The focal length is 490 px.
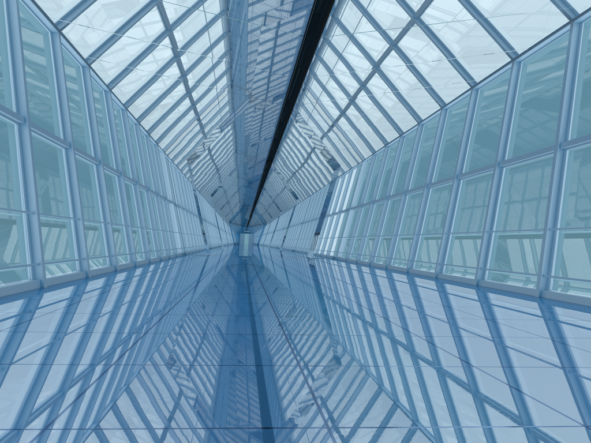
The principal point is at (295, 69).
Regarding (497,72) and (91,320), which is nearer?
(91,320)

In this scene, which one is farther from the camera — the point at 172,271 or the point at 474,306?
the point at 172,271

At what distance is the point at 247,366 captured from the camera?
8.74 feet

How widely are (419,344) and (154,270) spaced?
842 cm

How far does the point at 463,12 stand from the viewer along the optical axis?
7.36 metres

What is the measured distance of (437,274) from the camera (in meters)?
10.8

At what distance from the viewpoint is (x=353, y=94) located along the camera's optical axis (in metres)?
11.0

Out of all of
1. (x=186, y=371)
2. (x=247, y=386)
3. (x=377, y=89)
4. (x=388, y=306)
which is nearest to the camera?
(x=247, y=386)

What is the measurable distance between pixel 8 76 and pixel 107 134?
440 inches

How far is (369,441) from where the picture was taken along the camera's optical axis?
5.56 feet

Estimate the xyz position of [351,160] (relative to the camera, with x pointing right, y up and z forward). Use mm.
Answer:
(2583, -4239, 22666)

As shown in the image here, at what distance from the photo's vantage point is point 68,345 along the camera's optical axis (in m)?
3.05

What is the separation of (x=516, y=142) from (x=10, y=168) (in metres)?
34.0

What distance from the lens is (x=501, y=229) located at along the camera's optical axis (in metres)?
31.8

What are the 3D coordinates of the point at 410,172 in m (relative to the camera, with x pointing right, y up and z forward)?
(3.65, -3.29, 15.55)

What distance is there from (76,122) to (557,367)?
29206 mm

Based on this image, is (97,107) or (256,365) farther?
(97,107)

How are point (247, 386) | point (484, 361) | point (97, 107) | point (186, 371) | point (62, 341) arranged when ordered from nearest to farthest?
point (247, 386) < point (186, 371) < point (484, 361) < point (62, 341) < point (97, 107)

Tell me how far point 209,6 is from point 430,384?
18.4ft

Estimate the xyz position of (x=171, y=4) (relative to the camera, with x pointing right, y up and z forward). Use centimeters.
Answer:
(-185, 96, 731)

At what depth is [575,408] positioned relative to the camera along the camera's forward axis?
6.91ft

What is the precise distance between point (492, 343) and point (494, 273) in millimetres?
30745

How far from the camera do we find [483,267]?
9.02m
